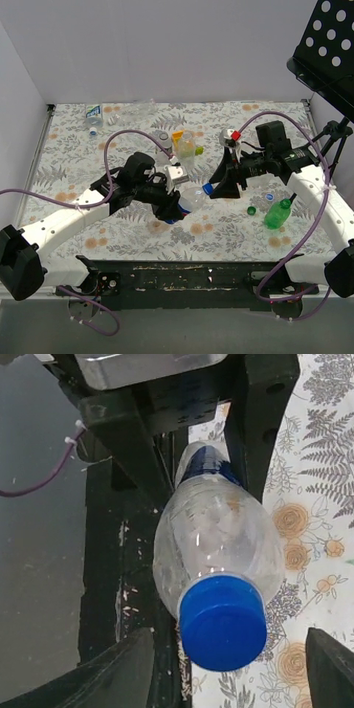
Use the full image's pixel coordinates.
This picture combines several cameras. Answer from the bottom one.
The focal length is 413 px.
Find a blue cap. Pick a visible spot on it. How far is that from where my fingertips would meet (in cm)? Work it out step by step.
Where the fingertips would meet: at (229, 637), depth ≈ 14.9 cm
Blue cap: at (223, 624), depth ≈ 13.4 cm
Forward = object depth − fingertip depth = 13.4 − 14.9 = -1.5 cm
Right of the fingertips ≈ -0.2 cm
Down from the fingertips ≈ -0.6 cm
Straight-line distance = √(forward² + right² + down²) = √((-1.5)² + (-0.2)² + (-0.6)²) = 1.6 cm
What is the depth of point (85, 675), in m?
0.098
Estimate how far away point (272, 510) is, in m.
0.436
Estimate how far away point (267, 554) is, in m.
0.170
